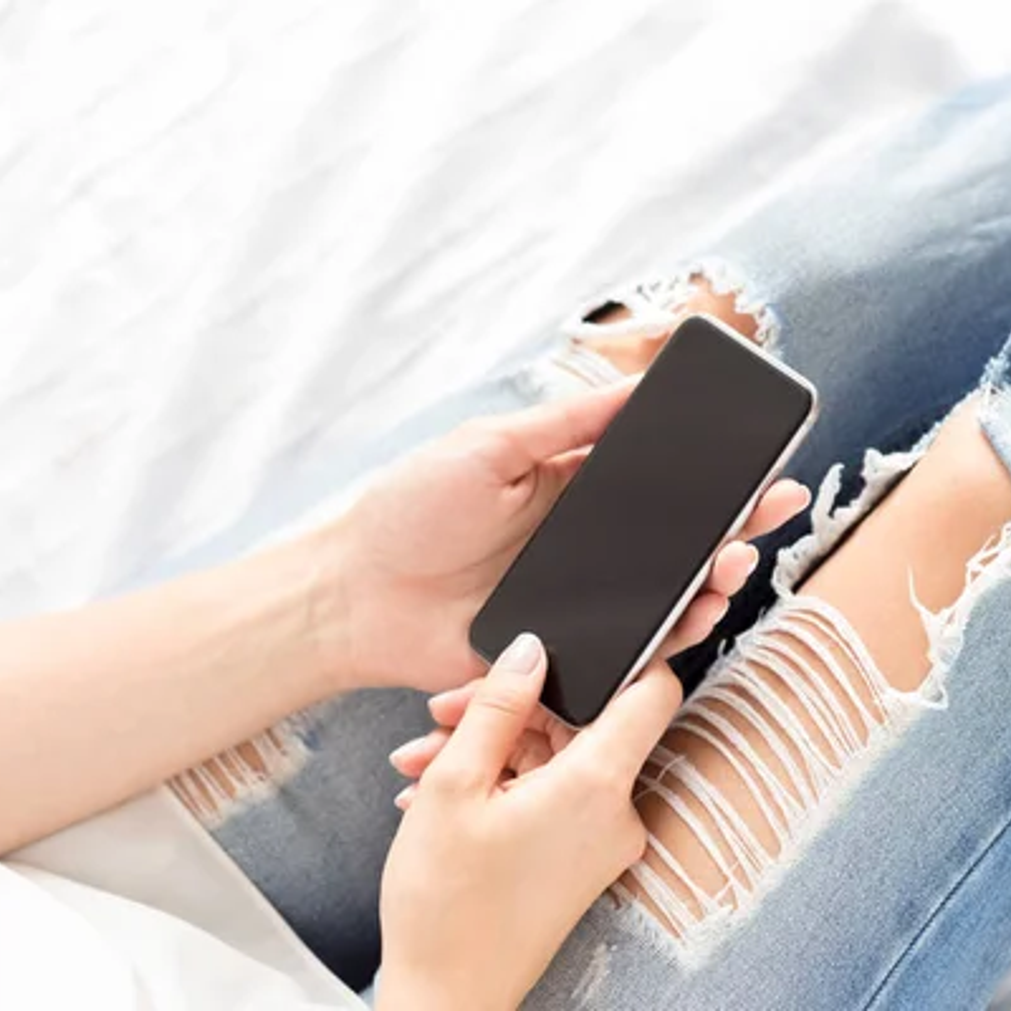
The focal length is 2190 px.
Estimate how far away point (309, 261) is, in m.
0.892
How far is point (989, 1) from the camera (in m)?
0.908
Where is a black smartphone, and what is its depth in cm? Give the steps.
Location: (648, 514)
Edges: (547, 706), (759, 352)
Size in pixels = √((759 − 547)² + (706 − 352)²) = 413 px
Actual size ≈ 13.6 cm
Distance = focal length × actual size ÷ size in pixels = 2190 × 13.6 ÷ 413 = 72.1 cm
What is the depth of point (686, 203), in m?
0.903
